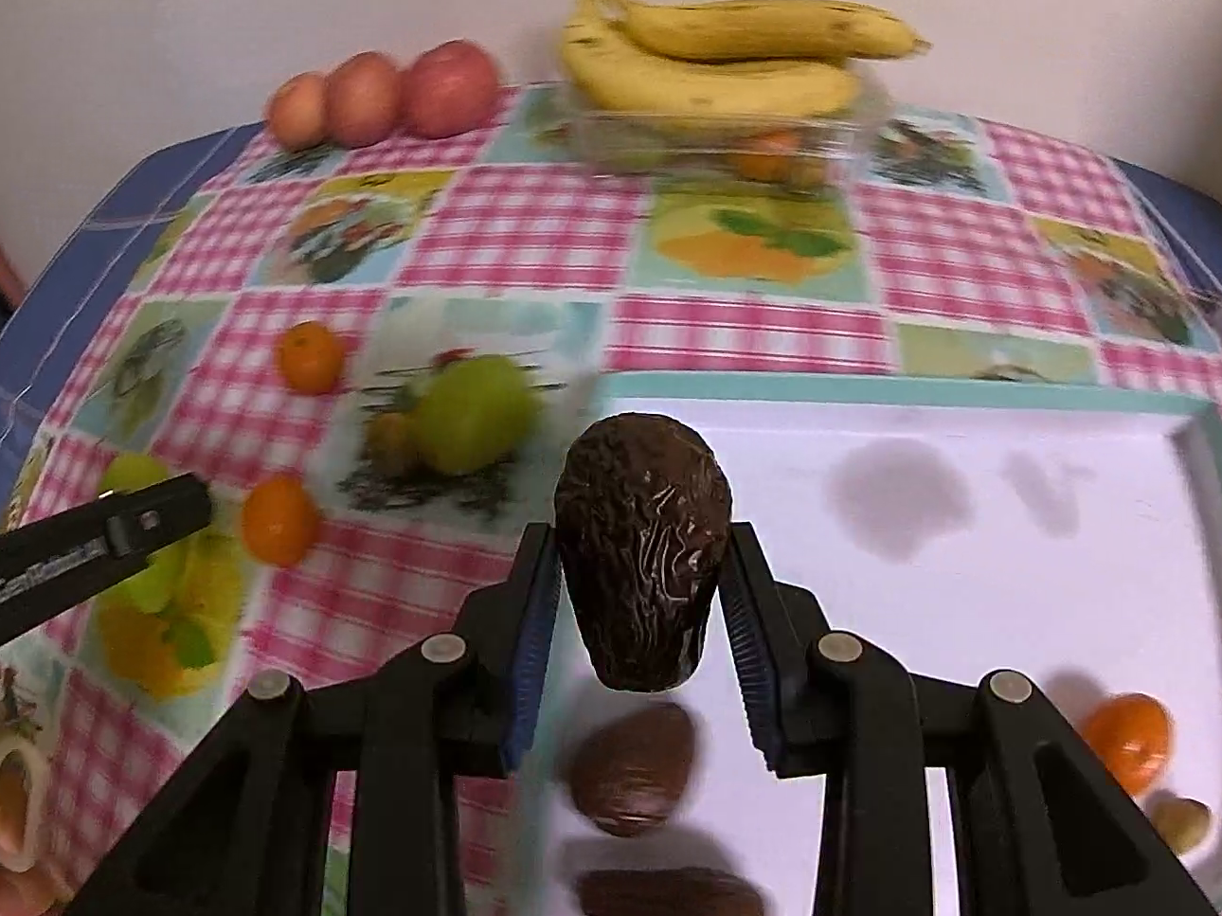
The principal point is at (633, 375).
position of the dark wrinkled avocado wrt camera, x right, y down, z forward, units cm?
0.2, 2.9, 10.2
